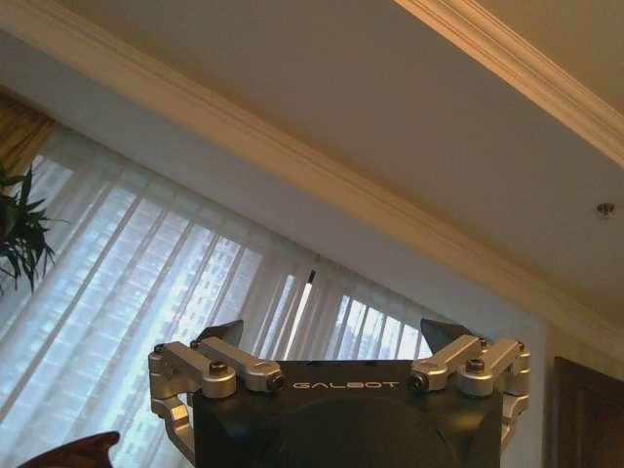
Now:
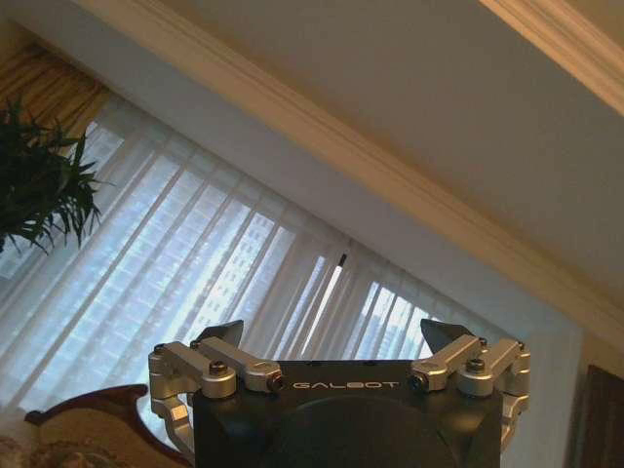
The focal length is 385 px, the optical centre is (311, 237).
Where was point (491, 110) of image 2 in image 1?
[444, 123]
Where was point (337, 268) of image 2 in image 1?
[307, 285]
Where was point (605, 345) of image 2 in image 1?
[567, 335]
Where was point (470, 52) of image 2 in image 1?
[420, 70]
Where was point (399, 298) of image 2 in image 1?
[371, 309]
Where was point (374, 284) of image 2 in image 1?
[345, 297]
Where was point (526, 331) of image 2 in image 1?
[495, 330]
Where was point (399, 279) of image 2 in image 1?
[369, 291]
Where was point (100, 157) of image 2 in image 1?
[49, 188]
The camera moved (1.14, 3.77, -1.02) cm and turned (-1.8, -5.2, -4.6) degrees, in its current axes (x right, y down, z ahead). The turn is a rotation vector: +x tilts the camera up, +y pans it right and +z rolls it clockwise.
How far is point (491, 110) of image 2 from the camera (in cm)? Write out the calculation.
Match in image 1: (444, 123)
Lens distortion: small
Corrected for the turn = (444, 123) rotated by (1.8, 5.2, 4.6) degrees = (496, 118)
Parallax in y = 118 - 110 = 8 px, too small to triangulate
Estimated depth ≈ 153.9 cm
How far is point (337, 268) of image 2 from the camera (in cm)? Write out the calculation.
Match in image 1: (307, 285)
Lens distortion: small
Corrected for the turn = (307, 285) rotated by (1.8, 5.2, 4.6) degrees = (339, 274)
Parallax in y = 274 - 268 = 6 px, too small to triangulate
Estimated depth ≈ 290.8 cm
